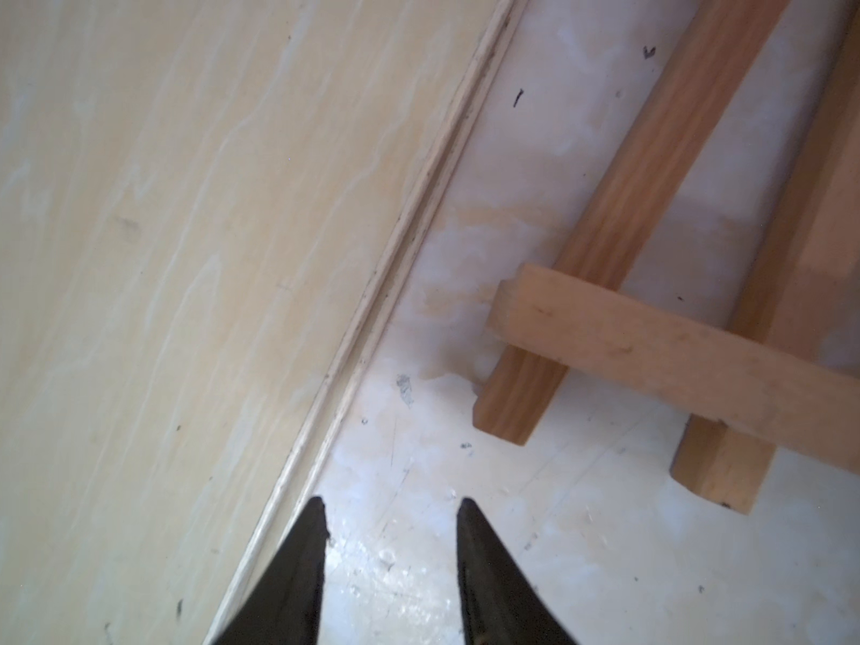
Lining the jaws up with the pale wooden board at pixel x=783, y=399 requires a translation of 99 mm right and 30 mm up.
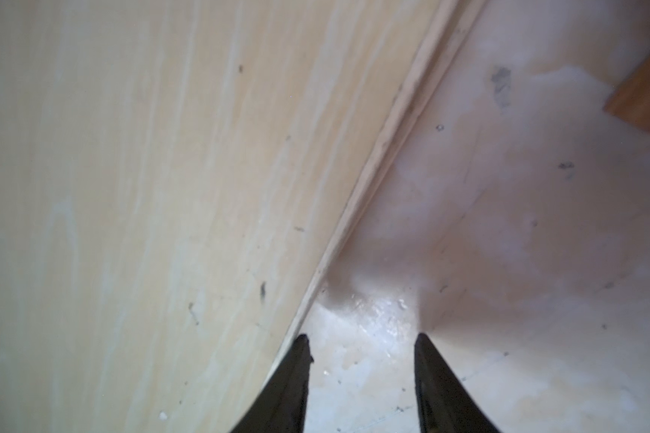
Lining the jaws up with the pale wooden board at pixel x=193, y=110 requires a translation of 62 mm left and 76 mm up.
